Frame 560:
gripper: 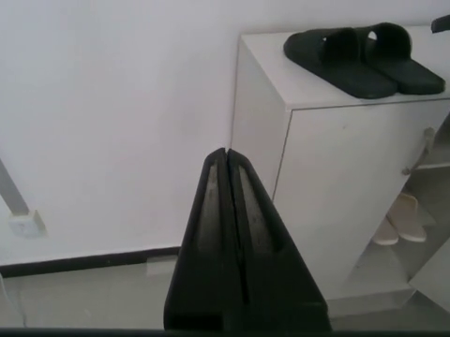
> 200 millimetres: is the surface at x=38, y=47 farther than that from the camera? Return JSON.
{"answer": true}
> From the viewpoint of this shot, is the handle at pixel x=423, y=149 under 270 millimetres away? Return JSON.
{"answer": false}
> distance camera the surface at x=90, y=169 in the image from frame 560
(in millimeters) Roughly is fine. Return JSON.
{"answer_mm": 790}
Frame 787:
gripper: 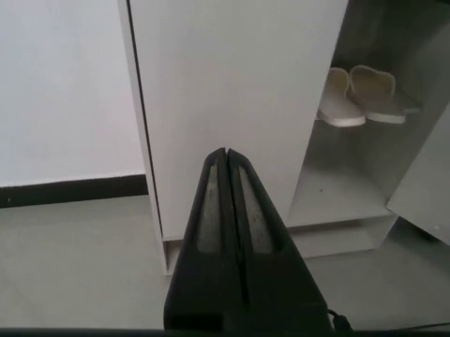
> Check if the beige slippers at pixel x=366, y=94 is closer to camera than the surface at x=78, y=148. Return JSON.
{"answer": true}
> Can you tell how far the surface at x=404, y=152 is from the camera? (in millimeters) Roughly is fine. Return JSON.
{"answer_mm": 665}
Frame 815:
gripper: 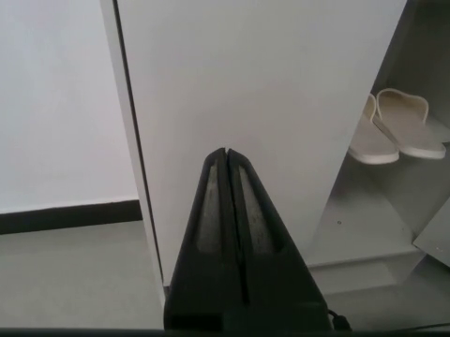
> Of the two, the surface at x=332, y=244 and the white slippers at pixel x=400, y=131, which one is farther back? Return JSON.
{"answer": "surface at x=332, y=244"}
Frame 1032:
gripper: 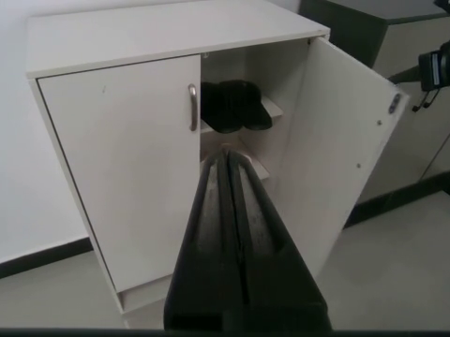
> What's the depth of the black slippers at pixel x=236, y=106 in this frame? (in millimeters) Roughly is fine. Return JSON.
{"answer_mm": 764}
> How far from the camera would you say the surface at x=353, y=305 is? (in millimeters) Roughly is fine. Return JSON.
{"answer_mm": 1074}
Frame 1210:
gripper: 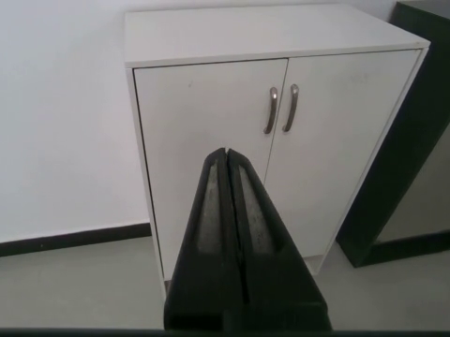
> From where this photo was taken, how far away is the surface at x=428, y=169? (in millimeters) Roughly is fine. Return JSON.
{"answer_mm": 857}
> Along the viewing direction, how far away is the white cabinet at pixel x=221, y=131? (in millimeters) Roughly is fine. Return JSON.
{"answer_mm": 578}
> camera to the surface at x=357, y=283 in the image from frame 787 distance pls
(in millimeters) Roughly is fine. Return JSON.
{"answer_mm": 741}
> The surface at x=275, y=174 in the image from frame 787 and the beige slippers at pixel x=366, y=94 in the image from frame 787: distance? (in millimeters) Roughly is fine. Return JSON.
{"answer_mm": 244}
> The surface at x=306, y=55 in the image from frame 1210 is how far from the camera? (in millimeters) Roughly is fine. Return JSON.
{"answer_mm": 533}
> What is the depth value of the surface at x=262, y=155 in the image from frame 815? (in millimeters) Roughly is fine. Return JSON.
{"answer_mm": 354}
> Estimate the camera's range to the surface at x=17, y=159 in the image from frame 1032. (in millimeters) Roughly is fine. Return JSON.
{"answer_mm": 782}
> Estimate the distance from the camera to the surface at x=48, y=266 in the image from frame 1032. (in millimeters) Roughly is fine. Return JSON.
{"answer_mm": 1044}
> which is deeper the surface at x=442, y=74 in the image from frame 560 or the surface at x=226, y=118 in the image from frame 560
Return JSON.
{"answer": "surface at x=226, y=118 in the image from frame 560"}
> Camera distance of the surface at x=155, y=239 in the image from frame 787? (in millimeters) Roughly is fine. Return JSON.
{"answer_mm": 784}
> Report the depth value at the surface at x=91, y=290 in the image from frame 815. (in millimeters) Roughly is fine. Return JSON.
{"answer_mm": 665}
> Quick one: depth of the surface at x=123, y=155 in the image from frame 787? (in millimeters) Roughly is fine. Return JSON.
{"answer_mm": 801}
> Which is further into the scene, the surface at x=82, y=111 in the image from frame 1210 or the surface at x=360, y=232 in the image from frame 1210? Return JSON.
{"answer": "surface at x=360, y=232 in the image from frame 1210"}
